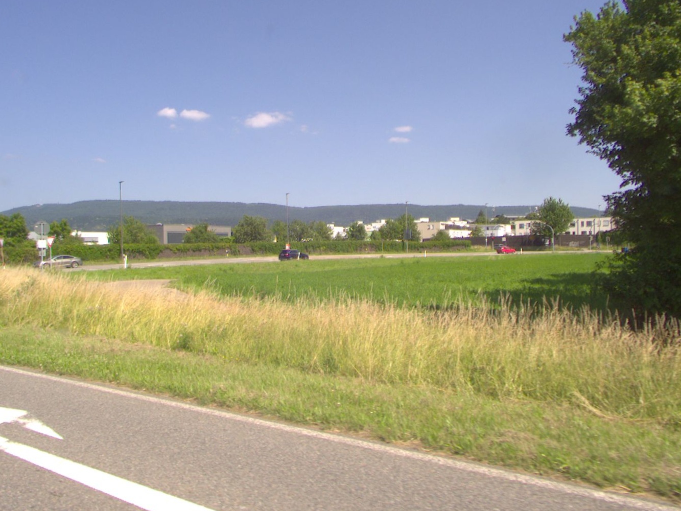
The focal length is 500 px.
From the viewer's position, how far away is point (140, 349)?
822 centimetres

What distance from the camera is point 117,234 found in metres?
65.3

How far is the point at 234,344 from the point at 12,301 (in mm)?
7543

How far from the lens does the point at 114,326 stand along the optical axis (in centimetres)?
944

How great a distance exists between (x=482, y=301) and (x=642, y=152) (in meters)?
11.1

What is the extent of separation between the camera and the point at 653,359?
582 cm

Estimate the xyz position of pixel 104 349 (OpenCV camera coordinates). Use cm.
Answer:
(-379, 145, 785)

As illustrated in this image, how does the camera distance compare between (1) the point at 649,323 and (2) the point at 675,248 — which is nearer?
(2) the point at 675,248

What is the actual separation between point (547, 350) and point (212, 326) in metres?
5.40

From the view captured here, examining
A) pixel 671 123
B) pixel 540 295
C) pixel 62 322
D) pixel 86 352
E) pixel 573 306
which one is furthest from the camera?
pixel 540 295

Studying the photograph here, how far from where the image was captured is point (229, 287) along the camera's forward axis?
21194 mm

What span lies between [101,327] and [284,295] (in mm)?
10425

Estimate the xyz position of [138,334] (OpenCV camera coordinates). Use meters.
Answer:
(-3.72, 1.40, 9.00)

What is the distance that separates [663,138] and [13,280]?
15.5 metres

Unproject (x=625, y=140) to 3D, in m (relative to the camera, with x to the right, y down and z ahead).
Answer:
(5.93, -2.32, 10.84)

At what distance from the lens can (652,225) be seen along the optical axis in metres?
11.3

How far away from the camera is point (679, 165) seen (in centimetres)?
1019

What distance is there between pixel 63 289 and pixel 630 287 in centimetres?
1324

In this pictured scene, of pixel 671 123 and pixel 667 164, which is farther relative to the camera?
pixel 667 164

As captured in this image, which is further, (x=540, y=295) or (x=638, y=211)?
(x=540, y=295)

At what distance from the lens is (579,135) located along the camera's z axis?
1155 centimetres

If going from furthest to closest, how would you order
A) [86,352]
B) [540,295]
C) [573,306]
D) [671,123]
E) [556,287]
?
[556,287] > [540,295] > [573,306] > [671,123] > [86,352]

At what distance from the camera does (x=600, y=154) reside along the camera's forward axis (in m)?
11.5
